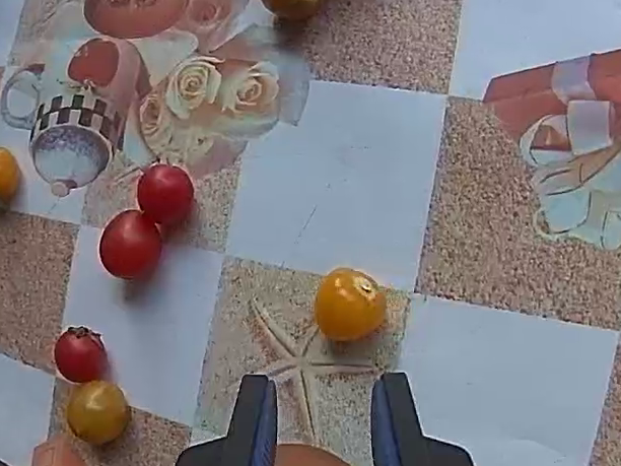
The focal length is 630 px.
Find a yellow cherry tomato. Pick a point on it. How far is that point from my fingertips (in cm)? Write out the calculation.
Where the fingertips would meet: at (324, 410), depth ≈ 12.9 cm
Yellow cherry tomato: at (348, 308), depth ≈ 18.3 cm
Ahead = object depth − fingertip depth = 18.3 − 12.9 = 5.4 cm
Right of the fingertips ≈ 0.7 cm
Down from the fingertips ≈ -1.6 cm
Distance = √(ahead² + right² + down²) = √(5.4² + 0.7² + (-1.6)²) = 5.7 cm
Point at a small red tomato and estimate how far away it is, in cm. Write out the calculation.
Pixel: (162, 189)
Opposite edges: (143, 171), (187, 215)
Size in the image = √((187 − 143)² + (215 − 171)²) = 62 px
Physical size ≈ 2.1 cm
Depth = focal length × physical size ÷ size in the image = 630 × 2.1 ÷ 62 = 21.3 cm
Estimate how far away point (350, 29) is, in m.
0.205
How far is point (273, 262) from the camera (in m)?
0.207
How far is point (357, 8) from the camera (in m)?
0.205
